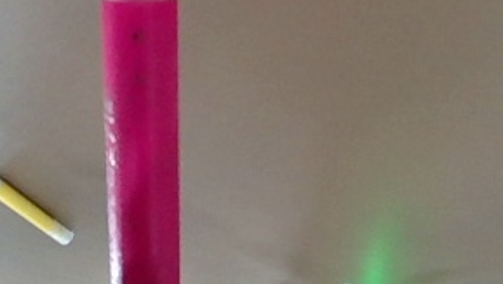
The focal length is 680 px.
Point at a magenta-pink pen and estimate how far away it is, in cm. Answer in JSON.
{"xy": [136, 145], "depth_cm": 13.5}
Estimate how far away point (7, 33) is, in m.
0.41
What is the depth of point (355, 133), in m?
0.43
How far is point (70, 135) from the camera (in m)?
0.51
